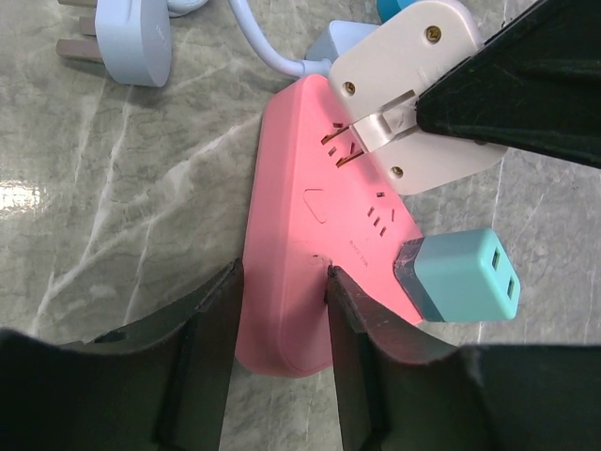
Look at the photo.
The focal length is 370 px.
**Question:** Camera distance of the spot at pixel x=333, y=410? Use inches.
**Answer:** Around 8.0 in.

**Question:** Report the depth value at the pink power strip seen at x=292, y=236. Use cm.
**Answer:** Around 14.4 cm.

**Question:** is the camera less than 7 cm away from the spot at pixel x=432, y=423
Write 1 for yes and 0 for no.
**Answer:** 1

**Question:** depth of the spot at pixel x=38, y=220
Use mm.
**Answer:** Around 133 mm.

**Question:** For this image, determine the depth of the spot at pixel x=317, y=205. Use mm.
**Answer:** Around 156 mm.

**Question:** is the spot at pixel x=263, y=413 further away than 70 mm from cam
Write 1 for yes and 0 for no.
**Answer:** 1

